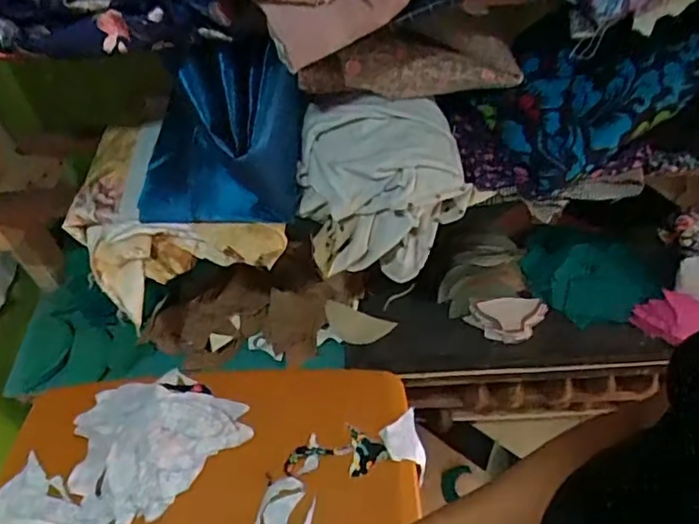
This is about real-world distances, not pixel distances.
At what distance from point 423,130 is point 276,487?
0.42 m

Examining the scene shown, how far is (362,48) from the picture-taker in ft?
2.04

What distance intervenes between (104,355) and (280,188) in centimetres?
48.7

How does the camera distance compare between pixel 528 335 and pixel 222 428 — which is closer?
pixel 222 428

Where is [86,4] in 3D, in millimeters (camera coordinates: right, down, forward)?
(-227, -223, 512)

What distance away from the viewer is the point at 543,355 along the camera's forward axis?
2.745 feet

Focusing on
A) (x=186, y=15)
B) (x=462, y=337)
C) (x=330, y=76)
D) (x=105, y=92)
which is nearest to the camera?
(x=186, y=15)

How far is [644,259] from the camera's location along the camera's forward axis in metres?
0.95

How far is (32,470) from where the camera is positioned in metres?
0.69

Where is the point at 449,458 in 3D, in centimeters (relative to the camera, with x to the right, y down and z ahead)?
(22.7, 44.5, 133.9)

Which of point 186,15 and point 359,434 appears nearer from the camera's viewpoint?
point 186,15

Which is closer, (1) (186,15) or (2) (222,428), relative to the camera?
(1) (186,15)

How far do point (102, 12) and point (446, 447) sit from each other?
1.13 meters

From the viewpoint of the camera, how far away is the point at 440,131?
671mm

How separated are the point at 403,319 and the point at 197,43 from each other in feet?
1.63

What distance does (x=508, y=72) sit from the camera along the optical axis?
0.68m

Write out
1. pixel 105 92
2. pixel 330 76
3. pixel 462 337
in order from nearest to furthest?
pixel 330 76
pixel 105 92
pixel 462 337

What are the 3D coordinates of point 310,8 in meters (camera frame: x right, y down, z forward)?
(-0.035, -0.226, 0.528)

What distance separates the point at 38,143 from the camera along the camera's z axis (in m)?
1.05

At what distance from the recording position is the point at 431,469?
133.8 cm

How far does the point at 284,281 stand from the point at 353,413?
0.962 feet

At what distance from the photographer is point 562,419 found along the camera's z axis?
1328 mm

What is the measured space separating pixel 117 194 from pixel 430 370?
1.564 feet
